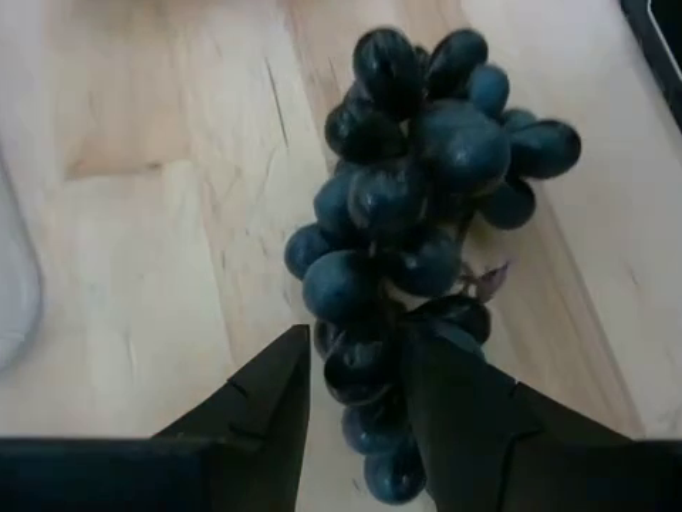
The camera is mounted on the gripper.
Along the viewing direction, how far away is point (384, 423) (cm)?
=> ~11.3 cm
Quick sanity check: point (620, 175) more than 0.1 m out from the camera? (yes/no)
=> Yes
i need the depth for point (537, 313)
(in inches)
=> ~6.3 in
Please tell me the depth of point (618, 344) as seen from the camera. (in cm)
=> ~16.0 cm
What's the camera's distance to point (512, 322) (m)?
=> ~0.157 m
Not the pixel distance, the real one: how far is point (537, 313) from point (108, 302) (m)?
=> ~0.142 m
